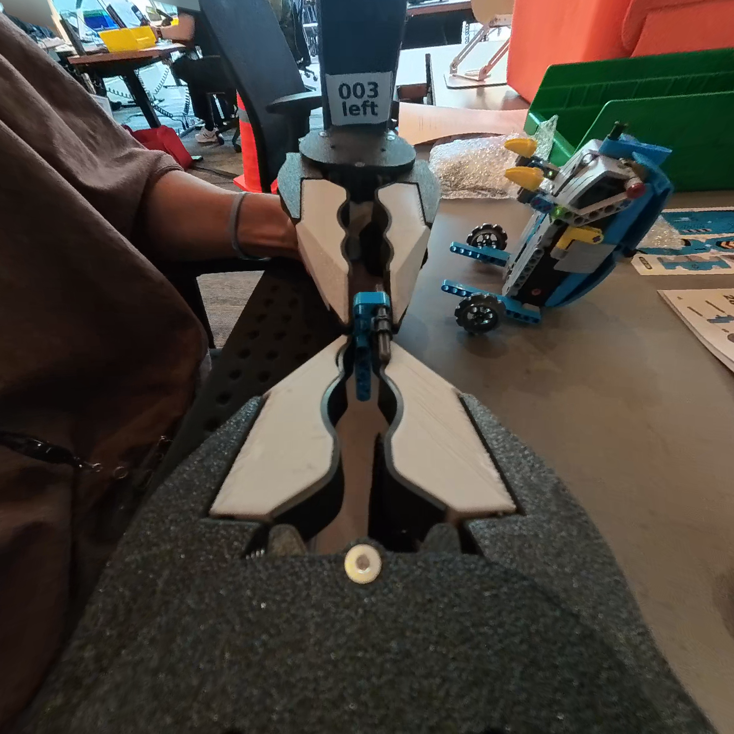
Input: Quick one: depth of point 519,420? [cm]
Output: I'd say 21.7 cm.
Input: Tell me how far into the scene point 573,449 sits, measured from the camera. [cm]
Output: Its depth is about 20.2 cm.
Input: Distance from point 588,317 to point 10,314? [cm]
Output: roughly 43.4 cm
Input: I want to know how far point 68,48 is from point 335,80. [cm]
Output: That's roughly 408.1 cm.
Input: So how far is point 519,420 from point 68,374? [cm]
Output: ~33.2 cm
